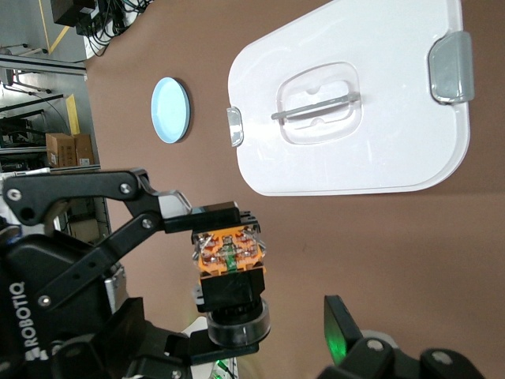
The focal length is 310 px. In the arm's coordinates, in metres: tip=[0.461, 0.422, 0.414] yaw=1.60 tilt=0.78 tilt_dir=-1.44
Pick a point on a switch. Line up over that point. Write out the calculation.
Switch: at (230, 259)
Where the gripper would land: (234, 302)
Offset right in the picture: about 0.006 m
Offset up in the picture: about 0.029 m
Picture right, in the arm's axes = (cos(yaw), sin(yaw)) = (cos(1.60), sin(1.60)) = (-0.029, 1.000)
Picture up, in the arm's axes = (-sin(yaw), cos(yaw)) = (-1.000, -0.029)
Move = offset right * picture right + offset up * picture up = 0.006 * (-0.029, 1.000) + 0.029 * (-1.000, -0.029) = (-0.029, 0.005) m
Goal = tip + move = (0.461, 0.422) + (-0.029, 0.005) = (0.432, 0.427) m
Distance to move = sqrt((-0.029)^2 + 0.005^2) = 0.029 m
Lined up before the move (within 0.02 m)? 0.029 >= 0.02, so no
